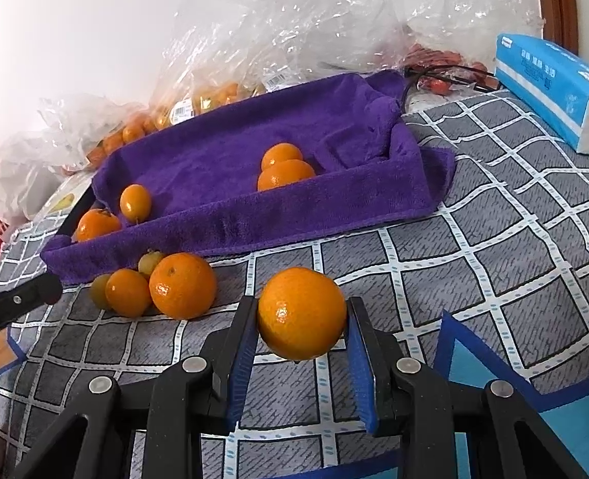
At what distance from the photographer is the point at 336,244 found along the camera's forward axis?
7.44 inches

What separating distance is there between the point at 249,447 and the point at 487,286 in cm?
13.1

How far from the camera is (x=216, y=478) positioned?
103 millimetres

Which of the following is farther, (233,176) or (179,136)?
(179,136)

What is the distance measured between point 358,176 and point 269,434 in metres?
0.14

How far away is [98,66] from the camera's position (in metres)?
0.46

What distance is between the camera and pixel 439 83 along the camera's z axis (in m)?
0.30

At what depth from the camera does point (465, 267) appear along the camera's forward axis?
145mm

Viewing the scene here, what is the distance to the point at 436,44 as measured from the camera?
33.3 cm

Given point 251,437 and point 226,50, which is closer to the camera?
point 251,437

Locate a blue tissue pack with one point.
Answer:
[567, 97]

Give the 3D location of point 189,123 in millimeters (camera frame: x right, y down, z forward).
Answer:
(-129, -141, 353)

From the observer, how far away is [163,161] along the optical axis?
1.184 ft

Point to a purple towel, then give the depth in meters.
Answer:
(224, 163), 0.302 meters

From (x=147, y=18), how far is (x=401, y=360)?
23.48 inches

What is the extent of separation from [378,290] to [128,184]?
327mm

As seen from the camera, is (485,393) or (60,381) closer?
(485,393)

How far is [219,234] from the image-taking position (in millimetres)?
200

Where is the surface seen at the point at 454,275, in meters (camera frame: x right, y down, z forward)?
(0.080, 0.019, 0.143)
